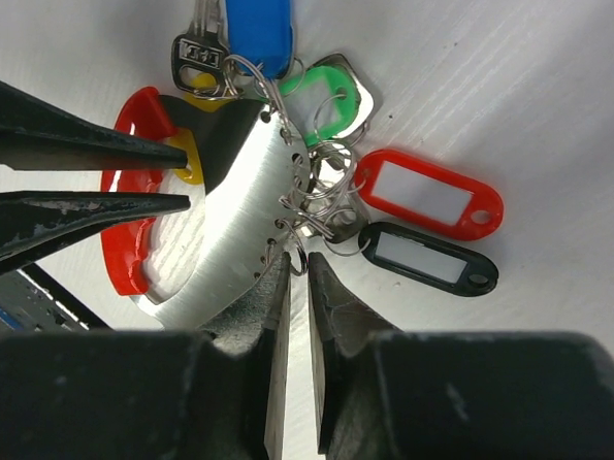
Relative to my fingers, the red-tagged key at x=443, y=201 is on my right.
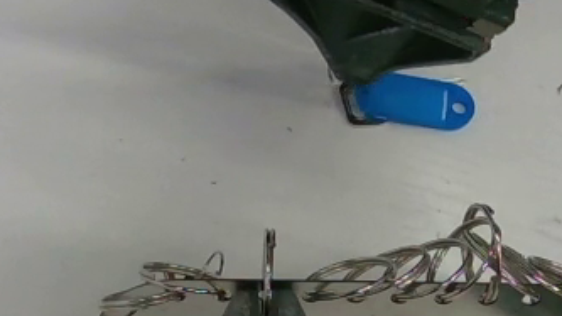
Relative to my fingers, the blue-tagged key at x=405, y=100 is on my right.
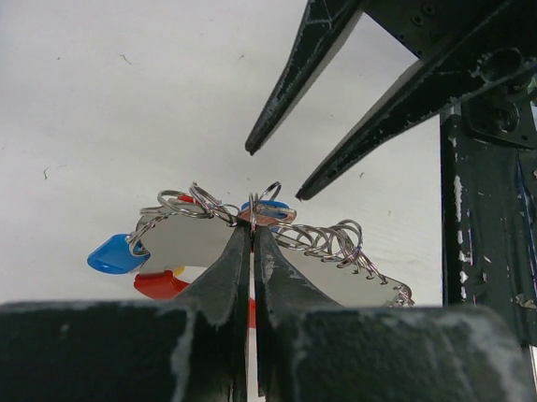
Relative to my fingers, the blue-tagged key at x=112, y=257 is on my left.
